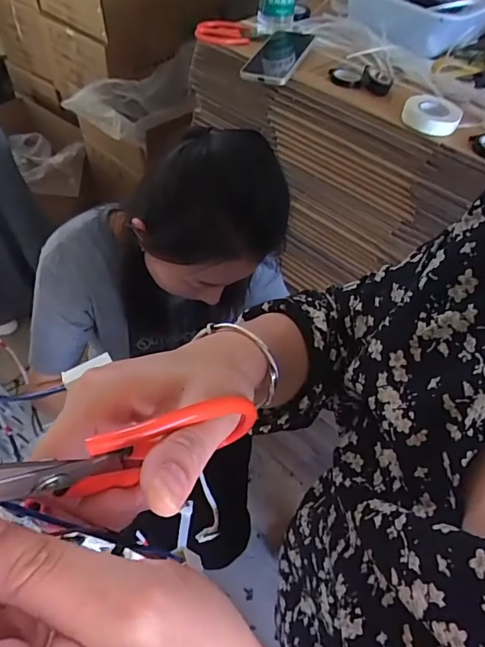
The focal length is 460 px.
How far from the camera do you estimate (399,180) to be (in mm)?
679

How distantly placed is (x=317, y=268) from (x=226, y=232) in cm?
41.0

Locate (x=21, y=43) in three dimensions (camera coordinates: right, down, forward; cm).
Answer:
(-88.7, -112.4, 184.6)

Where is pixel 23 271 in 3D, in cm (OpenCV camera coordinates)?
(-72.4, -17.2, 152.2)

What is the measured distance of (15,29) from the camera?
5.971 feet

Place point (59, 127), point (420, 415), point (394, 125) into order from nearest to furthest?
1. point (420, 415)
2. point (394, 125)
3. point (59, 127)

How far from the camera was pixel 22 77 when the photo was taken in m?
2.014

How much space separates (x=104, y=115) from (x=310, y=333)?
4.188 feet

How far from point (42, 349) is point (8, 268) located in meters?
0.888

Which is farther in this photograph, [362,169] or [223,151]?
[362,169]

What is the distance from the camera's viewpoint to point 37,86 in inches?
77.42

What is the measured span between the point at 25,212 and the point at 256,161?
3.754 feet

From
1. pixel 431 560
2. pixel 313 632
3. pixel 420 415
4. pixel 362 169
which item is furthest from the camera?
pixel 362 169

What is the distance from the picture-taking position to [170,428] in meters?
0.179

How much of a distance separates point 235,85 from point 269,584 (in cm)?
121.7

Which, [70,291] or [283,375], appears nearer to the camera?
[283,375]

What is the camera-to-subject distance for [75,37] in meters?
1.607

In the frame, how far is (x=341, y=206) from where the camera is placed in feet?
2.580

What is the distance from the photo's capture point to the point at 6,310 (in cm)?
170.7

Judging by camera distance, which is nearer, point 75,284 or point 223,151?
point 223,151

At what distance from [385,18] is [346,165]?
0.883 ft

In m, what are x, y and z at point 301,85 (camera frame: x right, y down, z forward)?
(0.090, -0.363, 0.703)

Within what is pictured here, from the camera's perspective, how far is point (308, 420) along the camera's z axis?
0.390 m
